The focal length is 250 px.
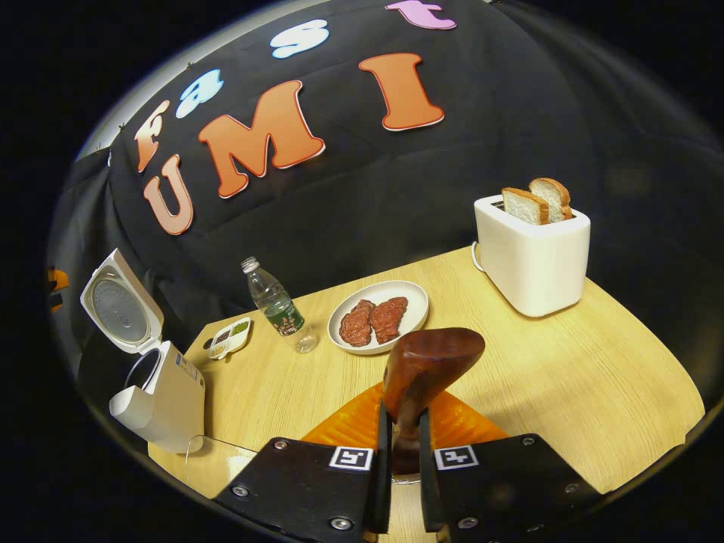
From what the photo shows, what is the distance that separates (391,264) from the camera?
679mm

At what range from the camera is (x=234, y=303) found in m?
0.823

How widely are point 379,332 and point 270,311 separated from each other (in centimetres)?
19.3

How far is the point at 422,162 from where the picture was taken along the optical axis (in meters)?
0.533

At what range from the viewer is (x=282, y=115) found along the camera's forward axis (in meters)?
0.492

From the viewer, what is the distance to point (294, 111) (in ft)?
1.599

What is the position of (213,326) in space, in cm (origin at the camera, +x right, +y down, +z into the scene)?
(-56.4, 22.4, 76.5)

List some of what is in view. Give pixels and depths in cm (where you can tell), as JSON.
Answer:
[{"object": "little dish", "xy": [229, 338], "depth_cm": 60.1}, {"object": "open cooker", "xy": [161, 392]}, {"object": "table", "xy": [595, 377]}, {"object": "white toaster", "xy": [535, 260], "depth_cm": 23.5}, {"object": "dark wooden spoon", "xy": [433, 362], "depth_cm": 7.2}, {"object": "small water bottle", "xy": [272, 304]}]

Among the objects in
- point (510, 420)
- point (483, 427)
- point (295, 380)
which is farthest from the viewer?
point (295, 380)

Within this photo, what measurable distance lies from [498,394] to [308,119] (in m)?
0.733

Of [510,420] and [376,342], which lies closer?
[510,420]

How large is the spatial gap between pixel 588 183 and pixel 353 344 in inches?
32.45

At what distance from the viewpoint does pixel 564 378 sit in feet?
0.590

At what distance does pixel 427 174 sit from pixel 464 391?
21.17 inches

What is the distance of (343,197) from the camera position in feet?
1.969

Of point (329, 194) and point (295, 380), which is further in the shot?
point (329, 194)

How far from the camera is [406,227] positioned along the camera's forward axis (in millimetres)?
621

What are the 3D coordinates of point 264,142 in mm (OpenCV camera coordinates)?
(-280, -392, 532)
